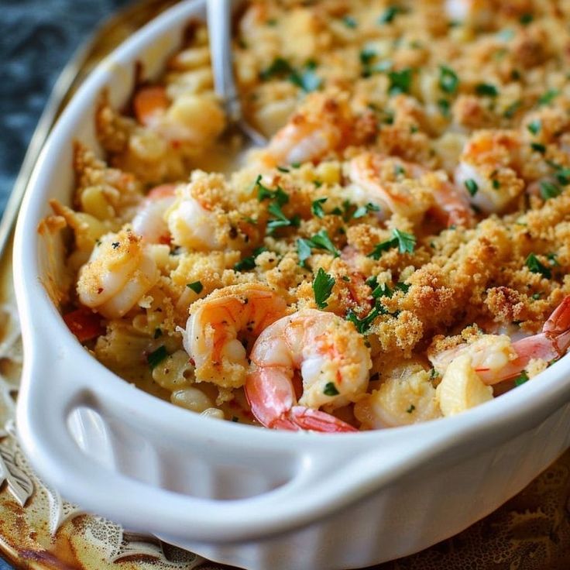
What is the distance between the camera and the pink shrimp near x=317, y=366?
0.396 m.
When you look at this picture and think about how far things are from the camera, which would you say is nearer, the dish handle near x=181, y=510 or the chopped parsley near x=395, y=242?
The dish handle.
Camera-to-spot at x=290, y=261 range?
0.437 m.
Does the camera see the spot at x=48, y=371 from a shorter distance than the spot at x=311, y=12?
Yes.
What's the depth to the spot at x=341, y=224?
0.459 m.
